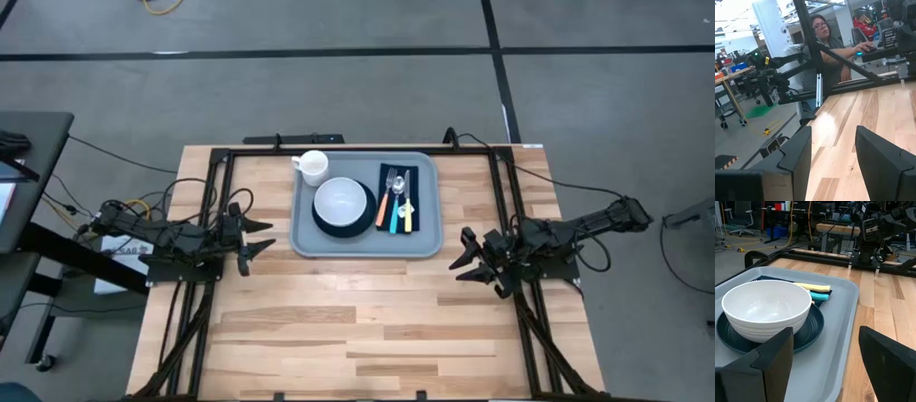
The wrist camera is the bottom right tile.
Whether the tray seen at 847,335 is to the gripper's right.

Yes

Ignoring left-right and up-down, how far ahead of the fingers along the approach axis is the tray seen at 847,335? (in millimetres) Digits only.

198

